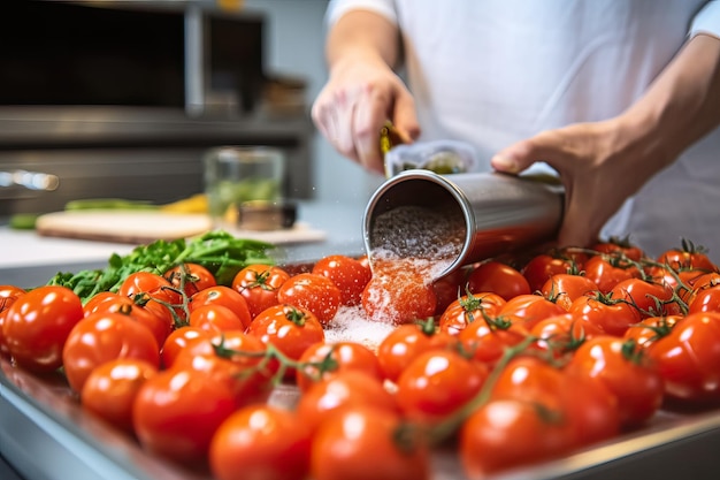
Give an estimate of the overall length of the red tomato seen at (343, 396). Around 53 mm.
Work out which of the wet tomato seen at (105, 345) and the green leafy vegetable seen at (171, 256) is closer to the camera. The wet tomato.
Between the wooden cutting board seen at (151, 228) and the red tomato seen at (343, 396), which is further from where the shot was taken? The wooden cutting board.
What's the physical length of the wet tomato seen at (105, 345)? Around 60 mm.
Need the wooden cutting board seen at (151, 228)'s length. Around 373 mm.
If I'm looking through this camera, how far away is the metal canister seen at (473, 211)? Around 1032 mm.
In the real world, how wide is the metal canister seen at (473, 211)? Around 77 mm.
